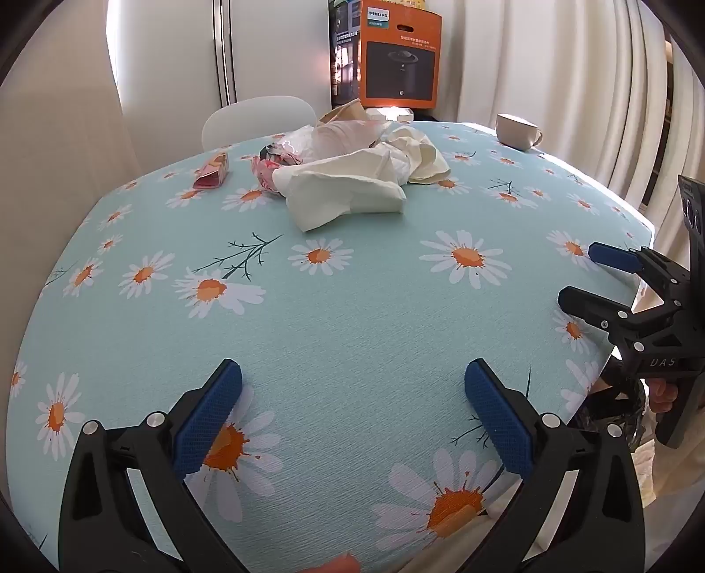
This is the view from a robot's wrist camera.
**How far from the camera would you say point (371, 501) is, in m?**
about 0.078 meters

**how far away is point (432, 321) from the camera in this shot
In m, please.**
about 0.141 meters

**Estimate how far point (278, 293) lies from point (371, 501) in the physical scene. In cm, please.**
about 12.1 centimeters

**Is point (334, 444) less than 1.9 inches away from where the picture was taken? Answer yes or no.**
no

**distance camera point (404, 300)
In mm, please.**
about 152 millimeters

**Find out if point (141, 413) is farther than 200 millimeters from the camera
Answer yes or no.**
no

